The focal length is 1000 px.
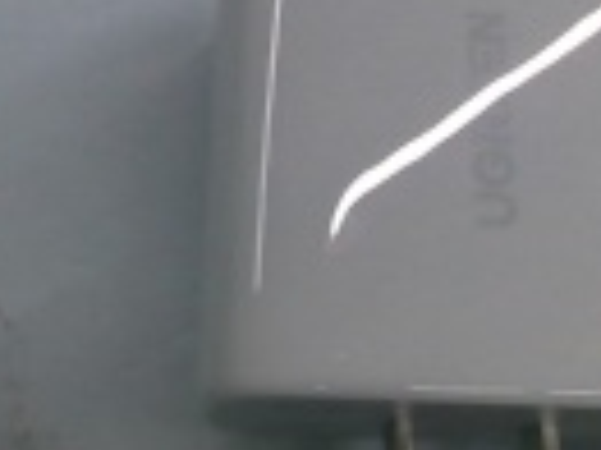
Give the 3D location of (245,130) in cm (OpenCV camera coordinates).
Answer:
(-0.5, -0.8, 8.5)

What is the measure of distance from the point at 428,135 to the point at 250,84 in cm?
1.6

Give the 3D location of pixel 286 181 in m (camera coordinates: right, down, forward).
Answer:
(-0.001, -0.004, 0.083)

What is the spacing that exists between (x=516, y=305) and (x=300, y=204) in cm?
1.9

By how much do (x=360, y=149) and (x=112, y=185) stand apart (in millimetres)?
37

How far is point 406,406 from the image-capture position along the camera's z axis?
0.081 m

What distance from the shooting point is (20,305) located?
105 millimetres

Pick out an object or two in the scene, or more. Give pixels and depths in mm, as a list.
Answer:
- charger (479, 172): 84 mm

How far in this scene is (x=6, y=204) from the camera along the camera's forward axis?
0.109 m

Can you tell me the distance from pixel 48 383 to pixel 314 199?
0.039 meters

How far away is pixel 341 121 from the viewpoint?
0.279 feet

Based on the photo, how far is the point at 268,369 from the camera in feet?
0.258

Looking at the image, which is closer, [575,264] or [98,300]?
[575,264]

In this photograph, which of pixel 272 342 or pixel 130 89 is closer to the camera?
pixel 272 342

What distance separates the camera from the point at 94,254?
10.8 centimetres

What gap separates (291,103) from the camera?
85 millimetres

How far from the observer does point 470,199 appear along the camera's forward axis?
0.083m
